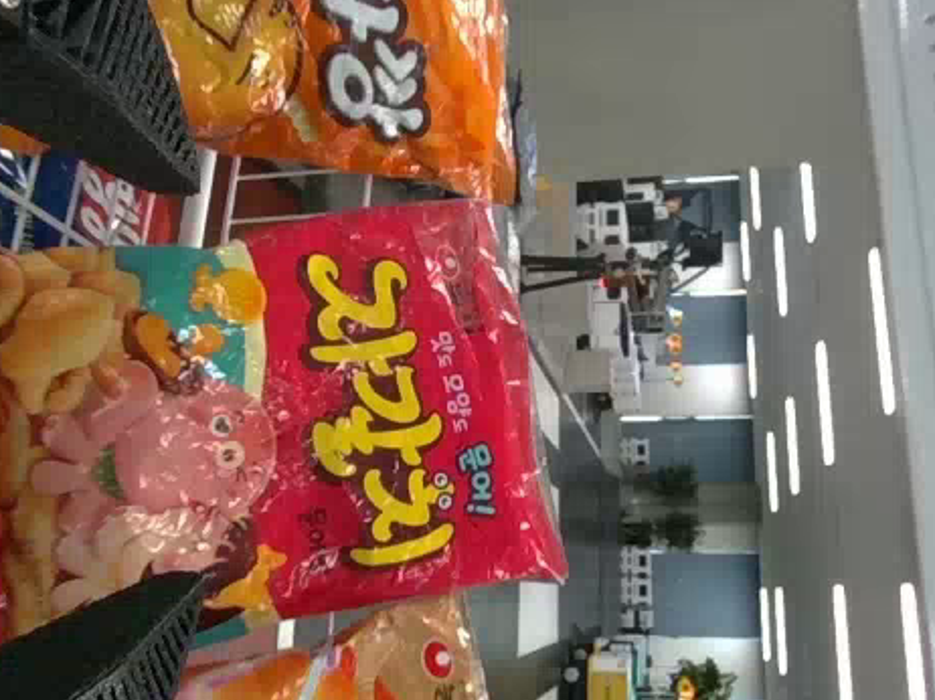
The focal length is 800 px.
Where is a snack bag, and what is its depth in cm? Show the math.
Location: (290, 413)
Edge pixels: (216, 250), (264, 617)
Size in pixels = sqrt((264 - 216)^2 + (617 - 250)^2) = 370 px
Physical size: about 13.9 cm
Depth = focal length * physical size / size in pixels = 800 * 13.9 / 370 = 30.1 cm
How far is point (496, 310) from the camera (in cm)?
35.8
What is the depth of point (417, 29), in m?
0.37
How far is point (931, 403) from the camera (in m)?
0.33
